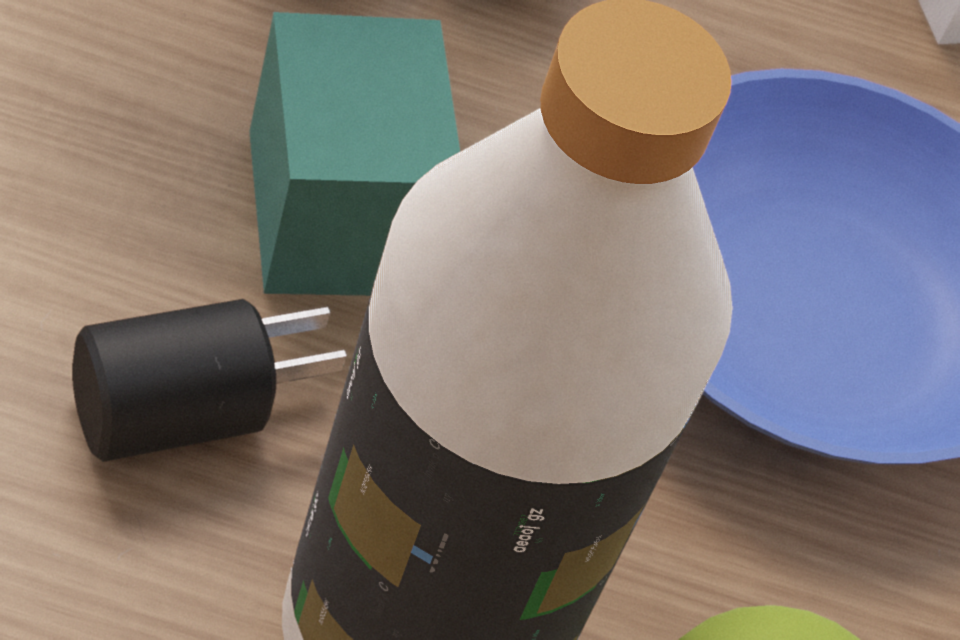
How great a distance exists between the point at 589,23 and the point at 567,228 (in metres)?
0.04

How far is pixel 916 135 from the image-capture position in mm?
654

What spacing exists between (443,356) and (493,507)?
0.04m

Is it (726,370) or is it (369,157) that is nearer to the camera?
(369,157)

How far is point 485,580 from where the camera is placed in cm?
47.7

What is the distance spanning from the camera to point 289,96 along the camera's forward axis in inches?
22.96

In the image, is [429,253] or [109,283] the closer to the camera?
[429,253]

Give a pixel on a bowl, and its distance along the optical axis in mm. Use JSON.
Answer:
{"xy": [838, 265], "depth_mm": 645}

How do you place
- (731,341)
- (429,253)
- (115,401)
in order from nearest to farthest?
1. (429,253)
2. (115,401)
3. (731,341)

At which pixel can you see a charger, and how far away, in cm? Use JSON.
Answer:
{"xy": [185, 376], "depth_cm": 55.0}

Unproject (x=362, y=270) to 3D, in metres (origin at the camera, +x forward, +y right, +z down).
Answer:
(0.603, -0.029, -0.012)

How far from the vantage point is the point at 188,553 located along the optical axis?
0.56m

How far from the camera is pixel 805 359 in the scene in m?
0.62

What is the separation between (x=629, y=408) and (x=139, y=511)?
0.557ft

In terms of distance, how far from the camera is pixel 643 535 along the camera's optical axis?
0.59 m

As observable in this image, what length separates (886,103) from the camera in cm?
65.3

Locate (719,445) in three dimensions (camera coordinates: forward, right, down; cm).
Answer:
(60.8, 6.0, 3.2)

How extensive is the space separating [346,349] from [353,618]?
10.9 centimetres

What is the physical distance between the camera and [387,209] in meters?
0.58
